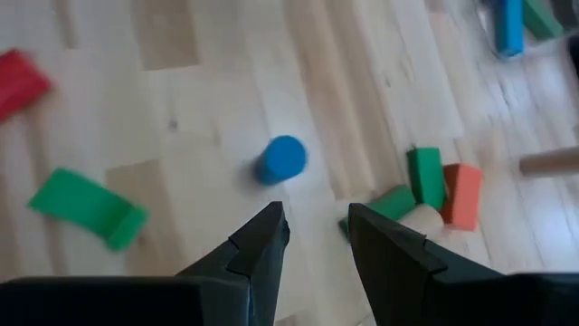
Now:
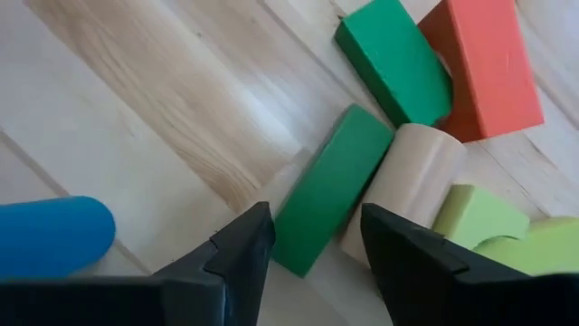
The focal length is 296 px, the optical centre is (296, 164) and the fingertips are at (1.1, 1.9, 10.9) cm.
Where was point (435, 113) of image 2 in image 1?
[435, 205]
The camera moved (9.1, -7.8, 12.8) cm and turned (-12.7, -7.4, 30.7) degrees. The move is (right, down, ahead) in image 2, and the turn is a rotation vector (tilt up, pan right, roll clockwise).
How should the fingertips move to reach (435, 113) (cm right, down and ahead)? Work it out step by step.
Match in image 1: (435, 205)
Lens distortion: small
Corrected for the turn = (435, 205) rotated by (12.7, 7.4, -30.7) degrees = (471, 48)
Disparity in y = 48 - 113 = -65 px
Pixels from centre = 48 - 164 = -116 px
Depth = (focal length * move down - pixels from centre * move ahead) / disparity = (296 * (-7.8) - (-116) * 12.8) / (-65) = (-2308.8 - (-1484.8)) / (-65) = -824 / (-65) = 12.7 cm
Right of the camera = (x - centre x) * depth / focal length = (435 - 296) * 12.7 / 296 = 6.0 cm
Down from the camera = (y - centre y) * depth / focal length = (113 - 164) * 12.7 / 296 = -2.2 cm
Offset = (right, down, depth) - fingertips = (6.0, -2.2, 12.7) - (1.1, 1.9, 10.9) = (4.9, -4.1, 1.8) cm
Is that point where the fingertips would close? no
